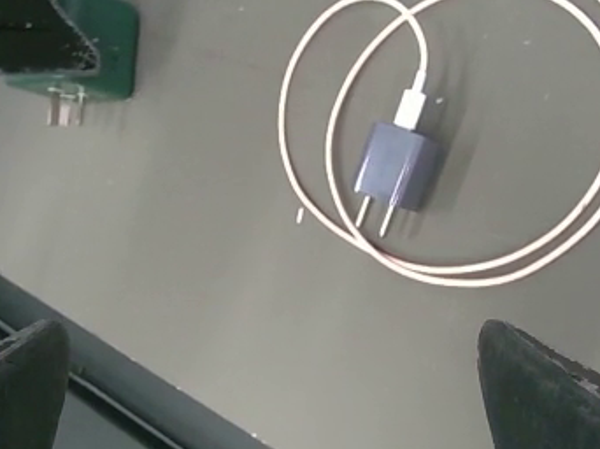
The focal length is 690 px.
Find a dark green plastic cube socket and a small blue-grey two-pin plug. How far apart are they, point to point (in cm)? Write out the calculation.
Dark green plastic cube socket: pixel (104, 16), depth ~ 40.2 cm
Small blue-grey two-pin plug: pixel (400, 160), depth ~ 30.1 cm
Gap across the image ~ 18.5 cm
Depth gap = 40.2 - 30.1 = 10.1 cm
Straight-line distance = sqrt(gap across the image**2 + depth gap**2) = sqrt(18.5**2 + 10.1**2) = 21.1 cm
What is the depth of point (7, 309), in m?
0.472
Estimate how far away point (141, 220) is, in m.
0.410
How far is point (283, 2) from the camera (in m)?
0.368
